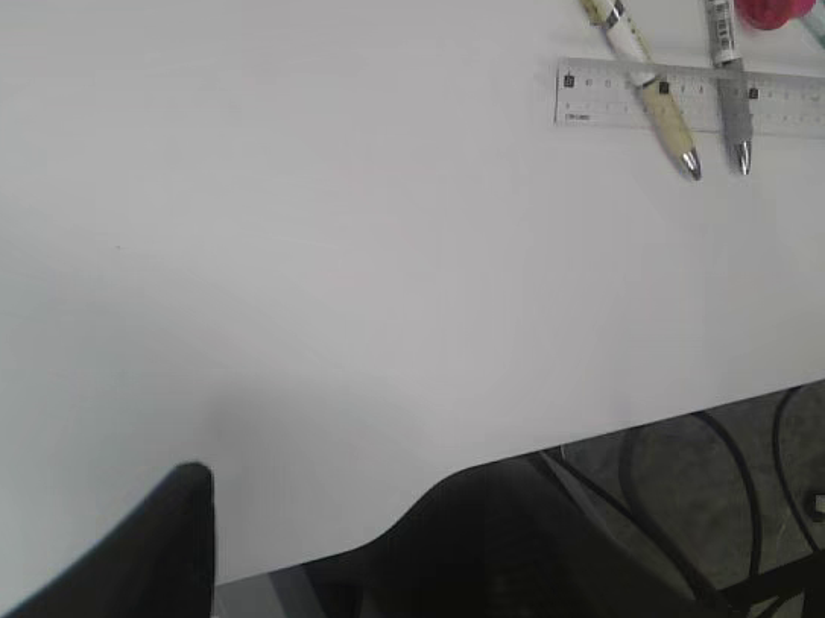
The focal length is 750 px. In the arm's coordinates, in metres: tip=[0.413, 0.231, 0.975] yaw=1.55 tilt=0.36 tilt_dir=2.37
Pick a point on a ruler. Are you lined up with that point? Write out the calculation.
Ruler: pixel (593, 97)
Going straight down, the gripper lands at: (224, 344)
Gap right in the image ≈ 0.176 m
Gap up in the image ≈ 0.114 m
Image right, in the arm's axes = (cos(yaw), sin(yaw)) = (cos(1.55), sin(1.55)) = (0.021, 1.000)
Image up, in the arm's axes = (-sin(yaw), cos(yaw)) = (-1.000, 0.021)
Move = gap right × image right + gap up × image up = 0.176 × (0.021, 1.000) + 0.114 × (-1.000, 0.021) = (-0.110, 0.178) m
New position = tip + move = (0.413, 0.231) + (-0.110, 0.178) = (0.303, 0.409) m
Length of the move = √((-0.110)² + 0.178²) = 0.209 m
Lined up (within 0.02 m)? 0.209 ≥ 0.02, so no
